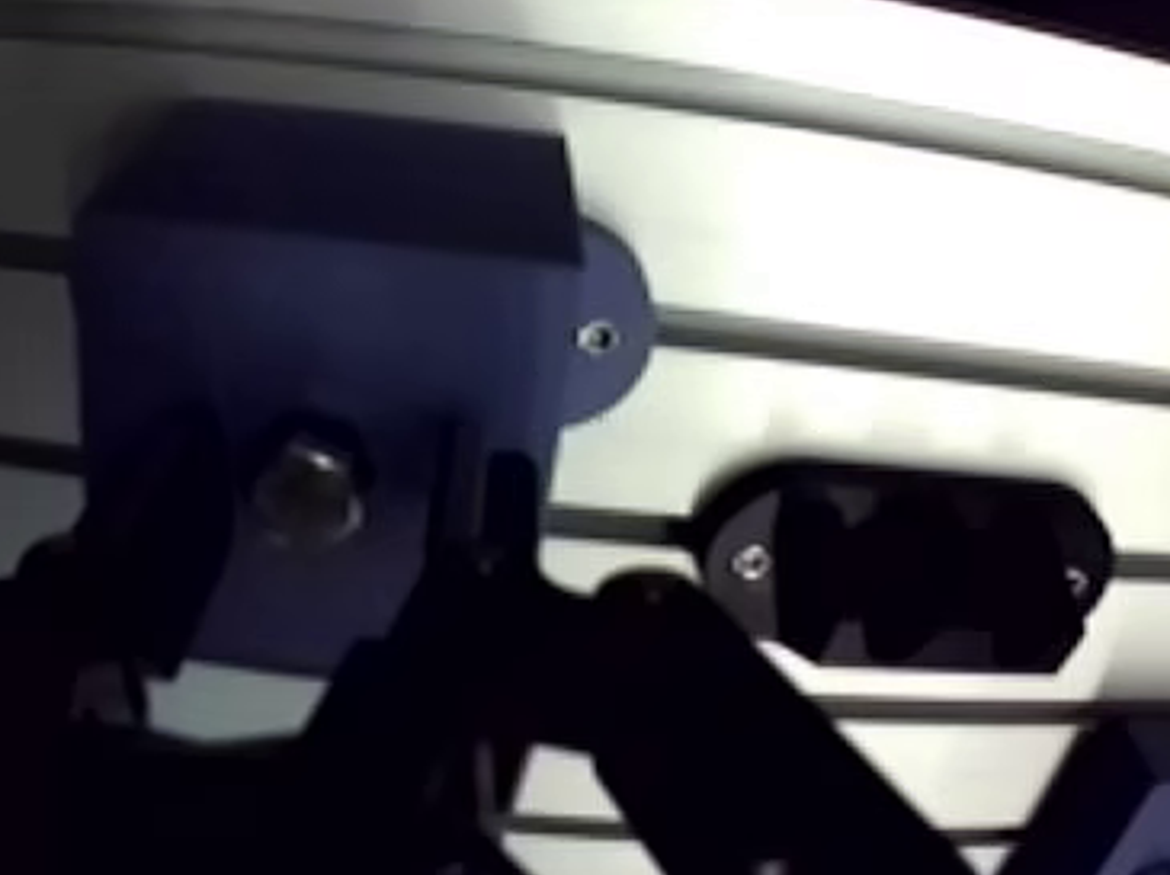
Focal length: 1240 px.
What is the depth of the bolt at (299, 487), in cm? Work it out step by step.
Actual span ≈ 1.6 cm
Opposite edges: (271, 459), (348, 536)
Span in pixels = √((348 − 271)² + (536 − 459)²) = 109 px
Depth = focal length × actual span / span in pixels = 1240 × 1.6 / 109 = 18.2 cm
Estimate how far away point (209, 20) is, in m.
0.229
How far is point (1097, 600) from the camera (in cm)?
27.4
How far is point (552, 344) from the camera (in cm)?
17.9
